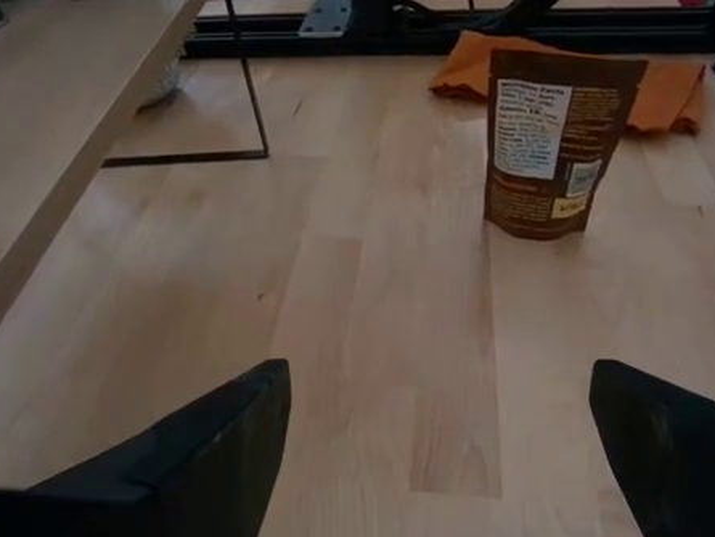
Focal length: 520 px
For the fingertips to be even with the brown pouch, the arm must advance 219 mm.
Lining the jaws up with the brown pouch requires a translation of 86 mm to the right and 38 mm up.
